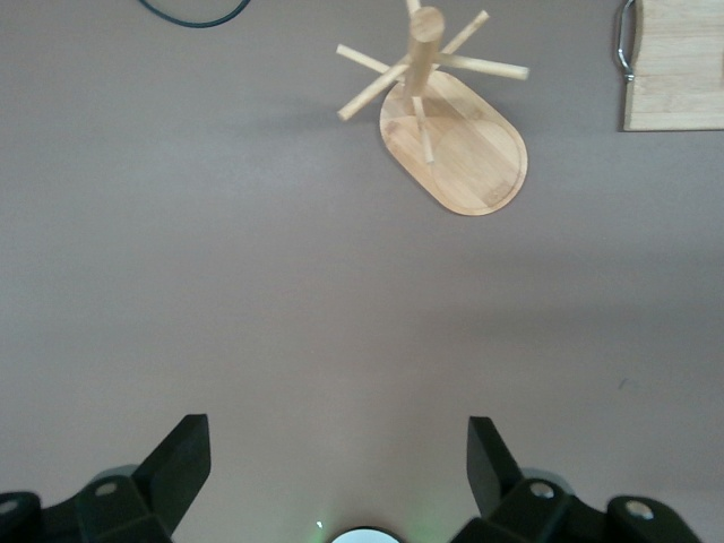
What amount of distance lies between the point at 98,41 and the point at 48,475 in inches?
27.00

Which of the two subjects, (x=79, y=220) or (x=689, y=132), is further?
(x=79, y=220)

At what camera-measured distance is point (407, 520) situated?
0.70 meters

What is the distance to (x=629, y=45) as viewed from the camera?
0.56 metres

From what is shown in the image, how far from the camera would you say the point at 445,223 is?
2.023 ft

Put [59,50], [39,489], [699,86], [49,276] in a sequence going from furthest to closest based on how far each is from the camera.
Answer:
[39,489], [49,276], [59,50], [699,86]

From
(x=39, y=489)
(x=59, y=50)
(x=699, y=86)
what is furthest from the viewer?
(x=39, y=489)

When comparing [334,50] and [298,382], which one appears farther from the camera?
[298,382]

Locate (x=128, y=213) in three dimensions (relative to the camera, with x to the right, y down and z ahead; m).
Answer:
(-0.348, -0.093, 0.640)

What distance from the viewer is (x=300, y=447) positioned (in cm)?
68.8

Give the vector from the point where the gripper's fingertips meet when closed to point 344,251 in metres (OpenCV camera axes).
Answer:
(-0.020, -0.098, 0.467)

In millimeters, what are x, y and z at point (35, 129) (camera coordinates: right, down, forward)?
(-475, -211, 626)

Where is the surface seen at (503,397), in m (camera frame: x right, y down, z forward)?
(0.207, 0.182, 0.655)

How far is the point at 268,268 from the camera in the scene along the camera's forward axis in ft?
2.11

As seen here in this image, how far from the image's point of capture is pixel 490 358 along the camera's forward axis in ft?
2.12

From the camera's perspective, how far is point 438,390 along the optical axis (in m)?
0.66

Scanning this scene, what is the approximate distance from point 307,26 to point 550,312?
0.52 metres

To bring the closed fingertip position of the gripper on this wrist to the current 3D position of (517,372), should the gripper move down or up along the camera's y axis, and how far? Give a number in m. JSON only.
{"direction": "down", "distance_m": 0.080}

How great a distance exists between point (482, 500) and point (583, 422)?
2.024 ft

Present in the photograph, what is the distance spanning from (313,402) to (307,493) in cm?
15.9

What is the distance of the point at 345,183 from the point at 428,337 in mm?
252

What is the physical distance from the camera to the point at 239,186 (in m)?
0.62

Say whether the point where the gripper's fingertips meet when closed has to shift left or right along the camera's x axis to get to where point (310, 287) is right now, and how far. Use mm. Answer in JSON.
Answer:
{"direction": "left", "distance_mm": 70}

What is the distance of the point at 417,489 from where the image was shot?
68.8 cm

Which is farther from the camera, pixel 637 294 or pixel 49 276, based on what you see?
pixel 49 276

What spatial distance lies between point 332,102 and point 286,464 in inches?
21.69

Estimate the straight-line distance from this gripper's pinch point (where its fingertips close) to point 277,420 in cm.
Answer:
55.7
